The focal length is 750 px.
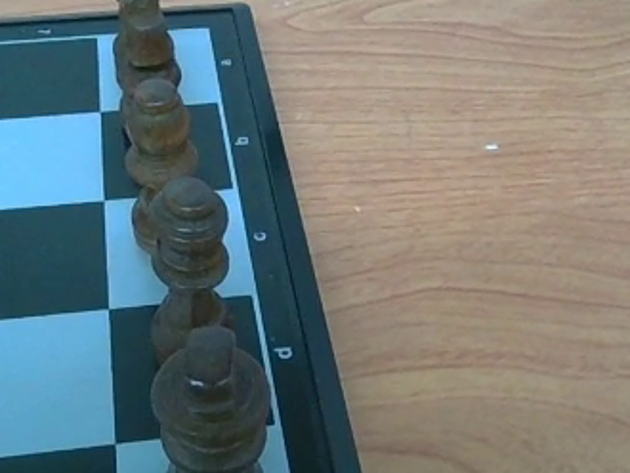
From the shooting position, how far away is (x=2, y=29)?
215mm

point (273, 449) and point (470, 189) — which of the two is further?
point (470, 189)

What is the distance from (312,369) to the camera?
0.156 meters

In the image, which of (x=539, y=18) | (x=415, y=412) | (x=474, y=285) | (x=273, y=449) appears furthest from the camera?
(x=539, y=18)

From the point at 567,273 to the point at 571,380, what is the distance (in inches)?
1.25

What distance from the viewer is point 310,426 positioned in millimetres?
148

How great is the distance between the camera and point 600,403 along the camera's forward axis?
17.8cm

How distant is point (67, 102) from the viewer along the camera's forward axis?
0.654 feet

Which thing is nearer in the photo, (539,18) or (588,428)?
(588,428)

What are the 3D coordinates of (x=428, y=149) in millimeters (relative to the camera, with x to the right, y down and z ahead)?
(33, -25, 224)

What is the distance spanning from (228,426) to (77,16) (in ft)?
0.537

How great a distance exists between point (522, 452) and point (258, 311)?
6.7 cm

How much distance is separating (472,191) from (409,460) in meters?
0.084

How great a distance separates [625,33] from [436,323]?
0.144m

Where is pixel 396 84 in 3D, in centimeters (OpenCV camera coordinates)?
(2.5, -4.8, 24.1)

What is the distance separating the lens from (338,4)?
0.866 feet

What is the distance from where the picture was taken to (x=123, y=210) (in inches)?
7.01

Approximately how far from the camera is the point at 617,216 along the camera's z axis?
0.215 m

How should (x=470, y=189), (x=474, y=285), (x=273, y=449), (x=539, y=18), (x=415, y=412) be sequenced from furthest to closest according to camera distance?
(x=539, y=18) → (x=470, y=189) → (x=474, y=285) → (x=415, y=412) → (x=273, y=449)

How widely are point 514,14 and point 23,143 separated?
17.3 cm

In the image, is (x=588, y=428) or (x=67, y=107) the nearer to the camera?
(x=588, y=428)

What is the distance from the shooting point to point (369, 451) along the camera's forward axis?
16.5cm

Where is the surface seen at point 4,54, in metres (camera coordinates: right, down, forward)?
(-0.089, -0.052, 0.209)
